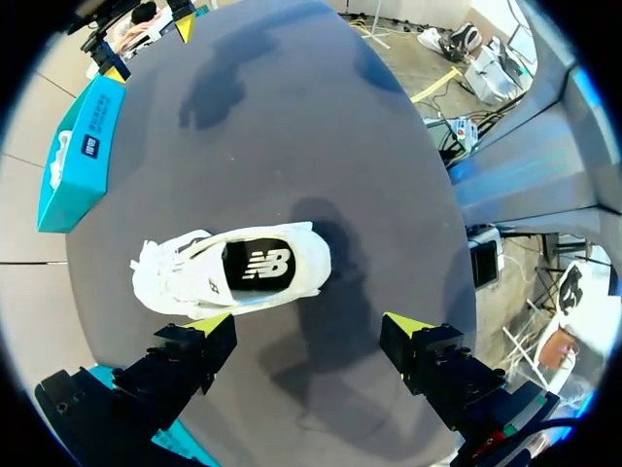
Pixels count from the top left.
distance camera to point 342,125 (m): 0.270
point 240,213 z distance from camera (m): 0.268
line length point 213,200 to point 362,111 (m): 0.265
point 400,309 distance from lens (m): 0.256
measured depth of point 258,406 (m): 0.253
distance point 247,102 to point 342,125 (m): 0.163
